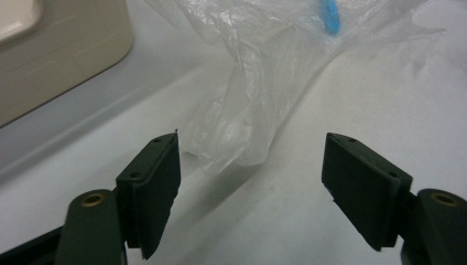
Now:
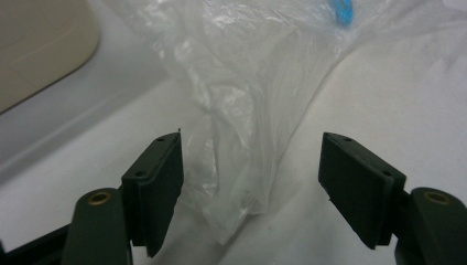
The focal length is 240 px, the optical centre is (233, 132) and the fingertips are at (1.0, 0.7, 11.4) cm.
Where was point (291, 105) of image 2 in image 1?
[288, 93]
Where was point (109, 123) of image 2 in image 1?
[139, 107]
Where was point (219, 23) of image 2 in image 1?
[233, 20]
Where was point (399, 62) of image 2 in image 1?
[377, 64]
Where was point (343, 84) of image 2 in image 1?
[331, 79]
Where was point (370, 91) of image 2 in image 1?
[354, 86]
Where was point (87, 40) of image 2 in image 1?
[126, 41]
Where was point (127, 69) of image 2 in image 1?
[155, 65]
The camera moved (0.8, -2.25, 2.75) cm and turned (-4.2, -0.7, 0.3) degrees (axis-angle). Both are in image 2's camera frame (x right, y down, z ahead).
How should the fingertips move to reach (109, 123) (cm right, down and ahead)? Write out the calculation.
Match in image 1: (139, 107)
Lens distortion: small
Without the rotation = (139, 107) rotated by (4.2, 0.7, -0.3) degrees = (141, 90)
Parallax in y = 90 - 123 = -33 px
Pixels from centre = 90 - 132 = -42 px
Depth = (focal length · move down - pixels from centre · move ahead) / parallax = (240 · (-2.25) - (-42) · 2.75) / (-33) = (-540 - (-115.5)) / (-33) = -424.5 / (-33) = 12.9 cm
Right of the camera = (x - centre x) · depth / focal length = (109 - 233) · 12.9 / 240 = -6.7 cm
Down from the camera = (y - centre y) · depth / focal length = (123 - 132) · 12.9 / 240 = -0.5 cm
From the fingertips = (right, down, depth) - fingertips = (-6.7, -0.5, 12.9) - (1.0, 0.7, 11.4) = (-7.7, -1.2, 1.5) cm
Between the fingers? no
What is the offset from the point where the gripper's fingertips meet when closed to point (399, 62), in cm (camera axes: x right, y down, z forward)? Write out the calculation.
Match in image 1: (377, 64)
Lens distortion: small
Without the rotation = (377, 64) rotated by (4.2, 0.7, -0.3) degrees = (384, 43)
Parallax in y = 43 - 62 = -19 px
Pixels from centre = 43 - 132 = -89 px
Depth = (focal length · move down - pixels from centre · move ahead) / parallax = (240 · (-2.25) - (-89) · 2.75) / (-19) = (-540 - (-244.75)) / (-19) = -295.25 / (-19) = 15.5 cm
Right of the camera ≈ 10.9 cm
Down from the camera ≈ -4.6 cm
From the fingertips = (right, down, depth) - fingertips = (10.9, -4.6, 15.5) - (1.0, 0.7, 11.4) = (9.9, -5.3, 4.1) cm
Between the fingers? no
